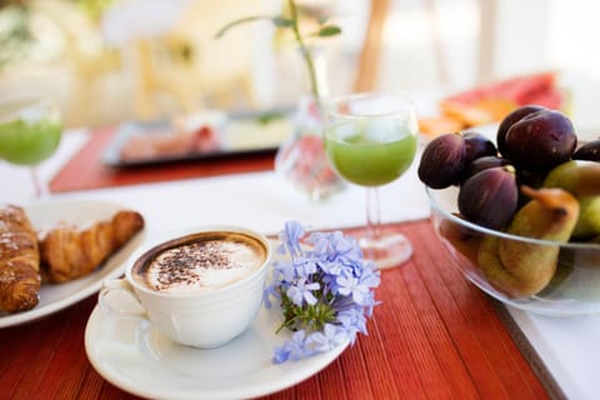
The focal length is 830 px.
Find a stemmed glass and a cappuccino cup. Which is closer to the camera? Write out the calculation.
Stemmed glass: at (373, 159), depth ≈ 68.0 cm
Cappuccino cup: at (198, 285), depth ≈ 55.7 cm
Depths: 55.7 < 68.0
Closer to the camera: cappuccino cup
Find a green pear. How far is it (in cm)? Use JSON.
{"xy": [525, 255], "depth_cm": 54.1}
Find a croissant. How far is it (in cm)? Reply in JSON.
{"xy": [85, 245], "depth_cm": 67.9}
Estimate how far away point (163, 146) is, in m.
0.967
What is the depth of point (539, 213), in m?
0.538
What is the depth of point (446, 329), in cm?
59.3
